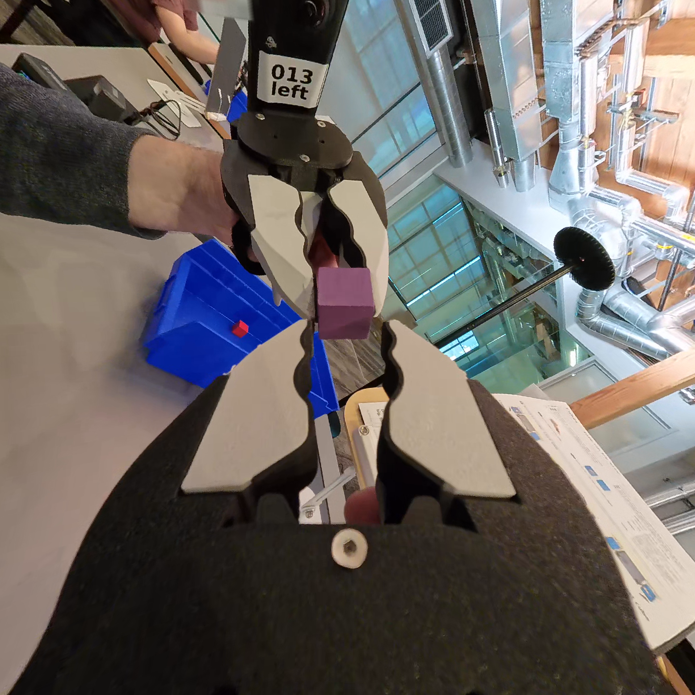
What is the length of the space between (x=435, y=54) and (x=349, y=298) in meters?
4.901

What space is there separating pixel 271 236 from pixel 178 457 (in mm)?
114

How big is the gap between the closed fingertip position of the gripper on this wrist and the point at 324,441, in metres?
0.519

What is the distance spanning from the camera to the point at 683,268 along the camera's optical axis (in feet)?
9.041

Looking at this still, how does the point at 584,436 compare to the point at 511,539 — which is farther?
the point at 584,436

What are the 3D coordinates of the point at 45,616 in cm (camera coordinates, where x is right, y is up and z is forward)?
(-19.9, -17.7, 19.2)

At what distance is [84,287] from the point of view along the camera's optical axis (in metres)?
0.346

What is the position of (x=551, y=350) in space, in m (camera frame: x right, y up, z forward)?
(3.160, -0.048, 4.517)

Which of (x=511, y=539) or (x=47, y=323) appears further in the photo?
(x=47, y=323)

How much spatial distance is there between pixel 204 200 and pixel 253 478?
236 millimetres

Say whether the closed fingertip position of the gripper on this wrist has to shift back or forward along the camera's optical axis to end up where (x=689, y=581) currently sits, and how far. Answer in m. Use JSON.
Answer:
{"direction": "forward", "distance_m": 0.201}

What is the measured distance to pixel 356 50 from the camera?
12.773 ft

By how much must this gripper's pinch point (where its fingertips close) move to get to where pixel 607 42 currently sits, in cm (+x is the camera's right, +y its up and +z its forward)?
(179.5, 209.2, 187.0)

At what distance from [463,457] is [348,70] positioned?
5511 mm

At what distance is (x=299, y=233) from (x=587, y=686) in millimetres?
164

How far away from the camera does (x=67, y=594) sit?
0.153ft

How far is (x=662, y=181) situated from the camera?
2.287m

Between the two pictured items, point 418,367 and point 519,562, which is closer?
point 519,562

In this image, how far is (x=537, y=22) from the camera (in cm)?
252.0

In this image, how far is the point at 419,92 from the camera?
436.8 centimetres

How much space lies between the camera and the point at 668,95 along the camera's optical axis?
2270mm

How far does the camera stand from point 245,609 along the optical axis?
42 millimetres

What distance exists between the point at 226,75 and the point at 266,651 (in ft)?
5.339

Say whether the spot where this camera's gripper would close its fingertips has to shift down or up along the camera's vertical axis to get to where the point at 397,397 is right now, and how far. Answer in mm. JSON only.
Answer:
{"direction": "down", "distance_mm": 25}

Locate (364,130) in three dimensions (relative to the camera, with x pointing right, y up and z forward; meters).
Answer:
(0.269, 3.395, 4.554)

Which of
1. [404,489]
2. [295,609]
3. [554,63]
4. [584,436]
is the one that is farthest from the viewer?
[554,63]

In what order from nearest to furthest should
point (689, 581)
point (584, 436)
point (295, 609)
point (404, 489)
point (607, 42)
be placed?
point (295, 609), point (404, 489), point (689, 581), point (584, 436), point (607, 42)
